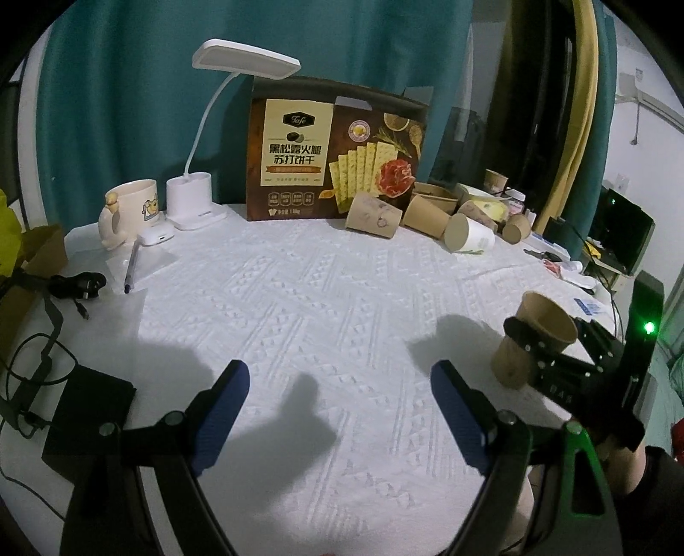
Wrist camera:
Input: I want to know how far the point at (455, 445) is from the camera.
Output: 17.5cm.
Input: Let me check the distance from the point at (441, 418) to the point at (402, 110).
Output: 49.6cm.
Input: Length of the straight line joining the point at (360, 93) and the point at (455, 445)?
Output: 50.8cm.
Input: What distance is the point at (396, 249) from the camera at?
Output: 43.1cm.
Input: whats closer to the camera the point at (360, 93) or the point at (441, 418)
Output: The point at (441, 418).
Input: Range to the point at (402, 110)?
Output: 40.0cm.
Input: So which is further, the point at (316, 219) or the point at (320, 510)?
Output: The point at (316, 219).
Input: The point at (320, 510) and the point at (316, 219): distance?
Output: 45.6cm.
